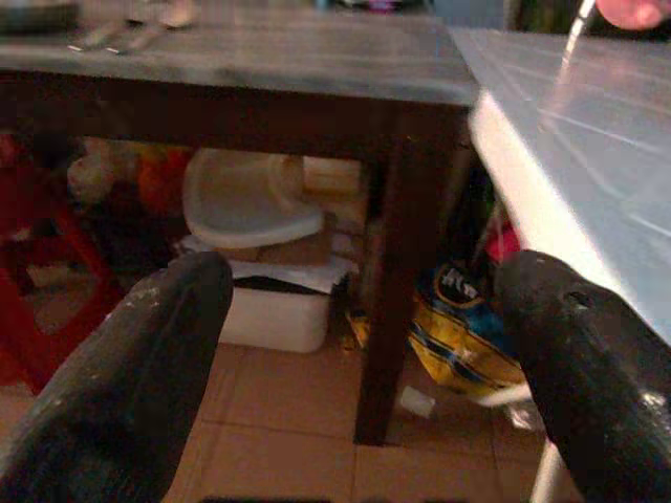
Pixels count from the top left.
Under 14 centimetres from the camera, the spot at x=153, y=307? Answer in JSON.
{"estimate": true}

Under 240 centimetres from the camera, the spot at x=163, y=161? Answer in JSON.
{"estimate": true}

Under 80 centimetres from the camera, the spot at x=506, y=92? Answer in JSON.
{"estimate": true}

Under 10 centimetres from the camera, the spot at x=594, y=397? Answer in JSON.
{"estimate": true}

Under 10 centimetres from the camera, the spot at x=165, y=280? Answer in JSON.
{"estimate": true}

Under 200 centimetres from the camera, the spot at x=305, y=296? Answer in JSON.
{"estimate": true}

